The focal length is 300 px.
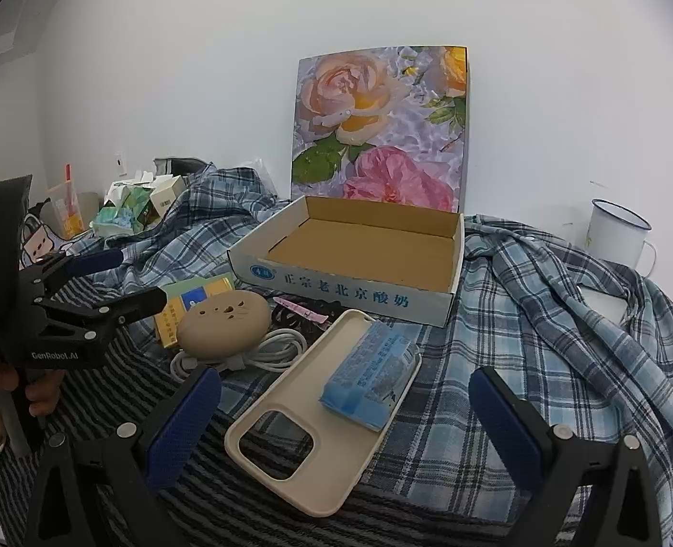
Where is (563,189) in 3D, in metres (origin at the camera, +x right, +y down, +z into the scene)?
(0.373, -0.142, 0.365)

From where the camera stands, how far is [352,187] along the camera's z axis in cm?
46.4

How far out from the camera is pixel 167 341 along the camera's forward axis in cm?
22.1

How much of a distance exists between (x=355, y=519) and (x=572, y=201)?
0.524 m

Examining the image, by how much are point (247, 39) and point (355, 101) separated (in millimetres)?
310

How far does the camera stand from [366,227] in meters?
0.419

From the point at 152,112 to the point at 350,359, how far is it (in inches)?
36.14

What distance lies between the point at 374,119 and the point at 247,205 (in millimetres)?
251

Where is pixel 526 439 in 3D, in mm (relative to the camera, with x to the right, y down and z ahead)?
(52, 45, 59)

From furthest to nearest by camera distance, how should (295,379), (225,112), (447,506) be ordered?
(225,112) → (295,379) → (447,506)

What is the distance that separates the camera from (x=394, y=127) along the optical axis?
1.319 ft

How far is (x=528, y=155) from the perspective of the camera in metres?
0.372

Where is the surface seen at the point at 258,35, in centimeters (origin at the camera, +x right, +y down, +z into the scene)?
(-16.3, -48.8, 44.2)

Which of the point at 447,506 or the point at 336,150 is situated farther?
the point at 336,150

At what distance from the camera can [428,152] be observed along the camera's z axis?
15.33 inches

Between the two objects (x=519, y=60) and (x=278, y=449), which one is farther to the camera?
(x=519, y=60)

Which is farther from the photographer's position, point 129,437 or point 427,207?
point 427,207

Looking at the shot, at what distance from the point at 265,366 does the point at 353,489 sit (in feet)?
0.380

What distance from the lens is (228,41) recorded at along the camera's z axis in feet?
1.539

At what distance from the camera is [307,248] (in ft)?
1.254

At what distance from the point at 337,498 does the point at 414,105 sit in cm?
46.2

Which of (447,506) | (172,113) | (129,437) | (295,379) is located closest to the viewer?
(129,437)

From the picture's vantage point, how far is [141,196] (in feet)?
1.573
